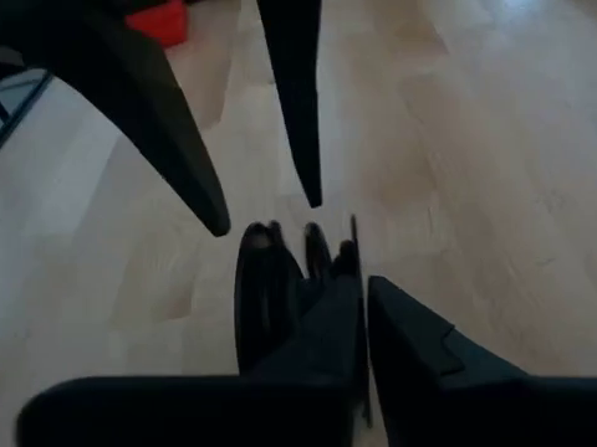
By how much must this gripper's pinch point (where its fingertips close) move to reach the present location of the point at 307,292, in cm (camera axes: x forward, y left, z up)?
(1.6, 1.5, -0.2)

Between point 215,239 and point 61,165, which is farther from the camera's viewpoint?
point 61,165

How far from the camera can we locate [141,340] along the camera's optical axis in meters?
0.188

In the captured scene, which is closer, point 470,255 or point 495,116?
point 470,255

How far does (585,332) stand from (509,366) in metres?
0.109

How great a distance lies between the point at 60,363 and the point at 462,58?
299mm

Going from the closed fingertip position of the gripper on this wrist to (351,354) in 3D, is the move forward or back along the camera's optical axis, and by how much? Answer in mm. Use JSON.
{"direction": "back", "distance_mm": 43}

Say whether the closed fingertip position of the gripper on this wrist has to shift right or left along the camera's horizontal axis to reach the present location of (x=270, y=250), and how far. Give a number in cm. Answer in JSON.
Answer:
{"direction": "left", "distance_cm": 2.6}

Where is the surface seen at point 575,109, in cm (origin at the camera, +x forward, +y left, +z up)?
(21.7, -15.5, 6.4)

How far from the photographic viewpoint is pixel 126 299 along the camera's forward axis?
0.207 meters

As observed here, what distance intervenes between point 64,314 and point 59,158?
0.158 m

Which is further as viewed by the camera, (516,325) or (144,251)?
(144,251)

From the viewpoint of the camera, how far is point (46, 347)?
7.86 inches

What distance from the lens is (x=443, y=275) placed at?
171mm

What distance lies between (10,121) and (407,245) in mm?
388

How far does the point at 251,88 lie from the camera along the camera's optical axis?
1.049 feet

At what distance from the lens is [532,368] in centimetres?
13.7

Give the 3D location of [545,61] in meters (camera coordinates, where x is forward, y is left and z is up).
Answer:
(0.252, -0.160, 0.105)

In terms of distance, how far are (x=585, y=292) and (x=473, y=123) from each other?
0.117m

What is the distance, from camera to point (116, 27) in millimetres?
108

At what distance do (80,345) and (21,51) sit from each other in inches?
5.47

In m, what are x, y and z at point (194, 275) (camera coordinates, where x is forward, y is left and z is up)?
(0.207, 0.051, -0.026)

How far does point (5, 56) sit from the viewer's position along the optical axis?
10.8cm

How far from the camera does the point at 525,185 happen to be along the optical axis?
0.191 meters

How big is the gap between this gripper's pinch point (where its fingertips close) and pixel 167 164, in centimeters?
6.9

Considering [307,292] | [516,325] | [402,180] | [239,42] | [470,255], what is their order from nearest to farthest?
[307,292] → [516,325] → [470,255] → [402,180] → [239,42]

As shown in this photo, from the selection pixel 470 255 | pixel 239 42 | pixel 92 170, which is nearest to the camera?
pixel 470 255
